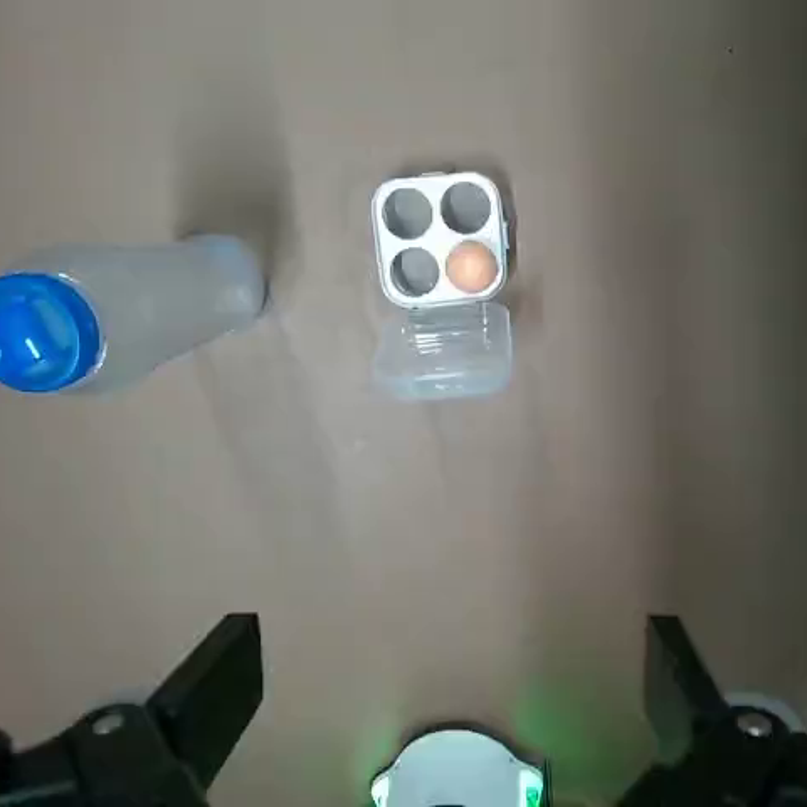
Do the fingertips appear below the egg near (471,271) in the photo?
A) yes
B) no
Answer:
A
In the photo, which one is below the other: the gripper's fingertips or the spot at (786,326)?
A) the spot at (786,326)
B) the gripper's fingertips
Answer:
B
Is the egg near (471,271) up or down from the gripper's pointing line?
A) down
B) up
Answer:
B
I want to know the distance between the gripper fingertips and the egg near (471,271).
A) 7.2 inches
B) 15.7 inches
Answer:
B
